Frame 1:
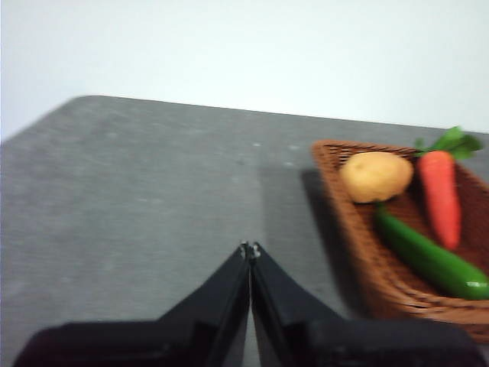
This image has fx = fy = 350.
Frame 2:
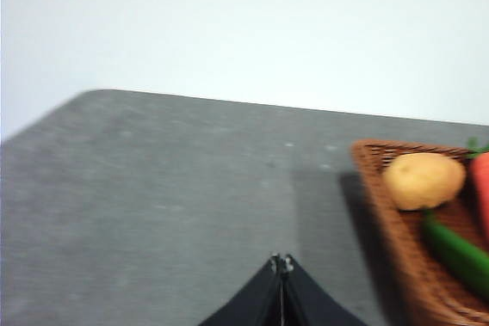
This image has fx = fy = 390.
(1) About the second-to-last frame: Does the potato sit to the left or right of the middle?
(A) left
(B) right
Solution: B
